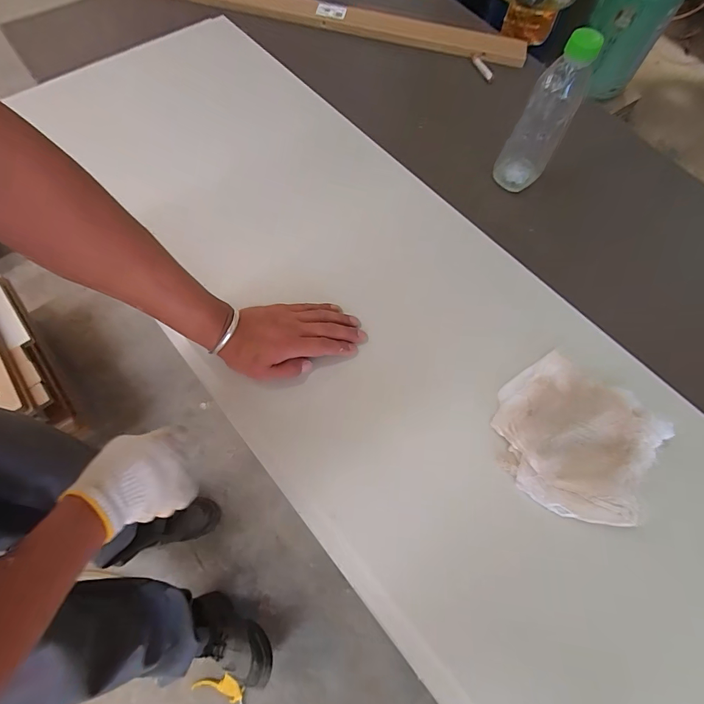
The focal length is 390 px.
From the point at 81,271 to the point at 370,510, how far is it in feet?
1.181

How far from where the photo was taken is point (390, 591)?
395 mm

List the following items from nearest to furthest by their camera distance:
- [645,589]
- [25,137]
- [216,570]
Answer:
[25,137], [645,589], [216,570]

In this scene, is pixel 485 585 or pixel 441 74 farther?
pixel 441 74

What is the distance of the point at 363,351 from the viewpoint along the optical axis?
489 millimetres

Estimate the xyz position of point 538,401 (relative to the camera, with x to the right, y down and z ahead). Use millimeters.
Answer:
(219, 58, 456)

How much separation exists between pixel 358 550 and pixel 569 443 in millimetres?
260

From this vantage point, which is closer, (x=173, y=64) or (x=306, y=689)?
(x=173, y=64)

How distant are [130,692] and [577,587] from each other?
3.340 feet

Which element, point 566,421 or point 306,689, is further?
point 306,689

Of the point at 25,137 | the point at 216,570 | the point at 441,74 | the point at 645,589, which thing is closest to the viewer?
the point at 25,137

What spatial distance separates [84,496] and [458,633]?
39.1cm

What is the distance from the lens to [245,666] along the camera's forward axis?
2.613 ft

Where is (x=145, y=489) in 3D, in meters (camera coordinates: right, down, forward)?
(-0.227, 0.151, 0.427)

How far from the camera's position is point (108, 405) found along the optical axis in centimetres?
113.7

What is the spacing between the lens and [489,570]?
0.392m

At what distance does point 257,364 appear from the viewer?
440 mm

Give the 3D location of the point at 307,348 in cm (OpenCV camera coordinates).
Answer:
(-5.2, -0.4, 46.3)

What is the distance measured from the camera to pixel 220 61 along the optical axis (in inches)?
29.05

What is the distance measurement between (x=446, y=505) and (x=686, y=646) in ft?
0.717

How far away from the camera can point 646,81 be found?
174.9 cm

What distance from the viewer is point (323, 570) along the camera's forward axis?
0.965 metres

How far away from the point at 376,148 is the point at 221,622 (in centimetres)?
100.1
